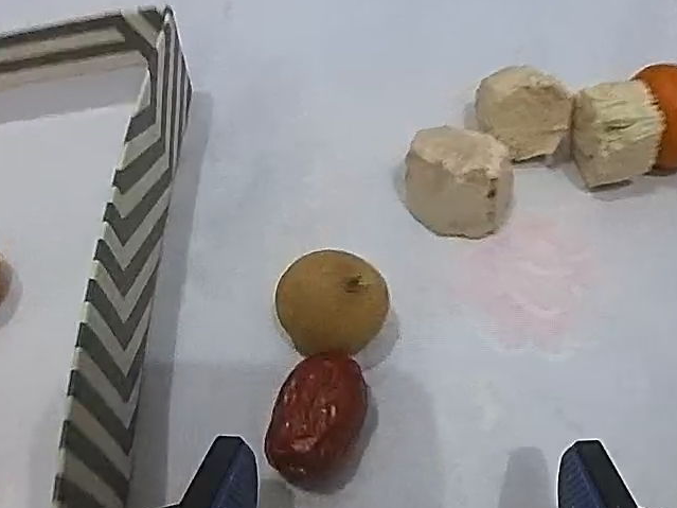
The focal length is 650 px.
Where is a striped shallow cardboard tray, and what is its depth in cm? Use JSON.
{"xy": [92, 475], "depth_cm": 11.1}
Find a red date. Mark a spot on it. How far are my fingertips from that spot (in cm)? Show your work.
Where the fingertips would meet: pixel (404, 469), depth ≈ 13.1 cm
Red date: pixel (321, 403), depth ≈ 13.3 cm
Ahead = object depth − fingertip depth = 13.3 − 13.1 = 0.2 cm
Right of the fingertips ≈ -1.7 cm
Down from the fingertips ≈ -1.3 cm
Distance = √(ahead² + right² + down²) = √(0.2² + (-1.7)² + (-1.3)²) = 2.1 cm
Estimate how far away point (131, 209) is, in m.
0.142
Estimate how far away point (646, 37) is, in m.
0.230
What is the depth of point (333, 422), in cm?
13.2
